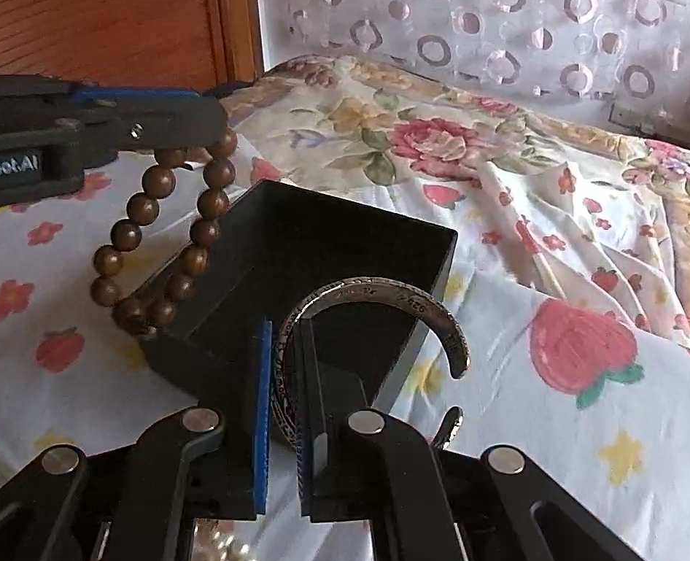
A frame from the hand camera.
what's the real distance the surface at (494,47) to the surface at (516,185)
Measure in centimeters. 118.2 centimeters
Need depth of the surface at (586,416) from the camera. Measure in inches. 8.5 inches
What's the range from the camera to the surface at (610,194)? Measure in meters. 0.851 meters
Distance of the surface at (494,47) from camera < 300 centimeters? Yes
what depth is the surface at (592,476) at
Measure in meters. 0.191 meters
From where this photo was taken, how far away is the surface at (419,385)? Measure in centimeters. 23.7 centimeters
